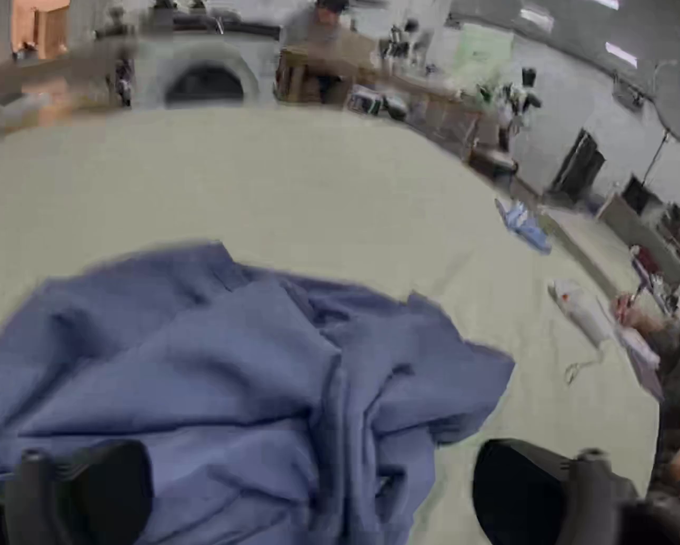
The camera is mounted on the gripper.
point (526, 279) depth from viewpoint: 0.425 metres.
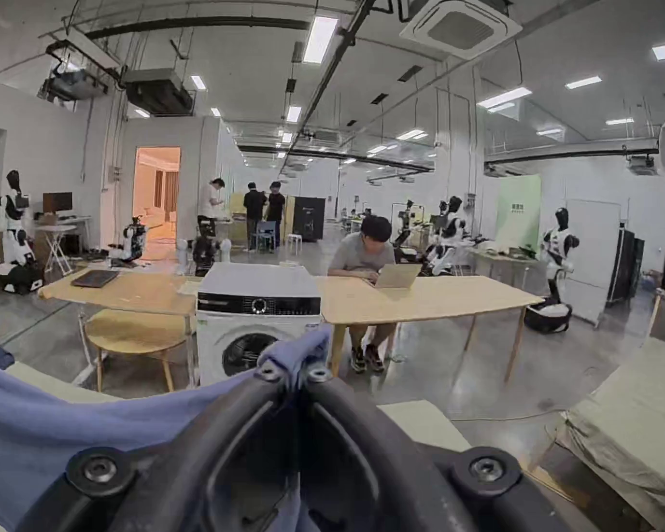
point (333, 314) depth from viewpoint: 1.343 metres.
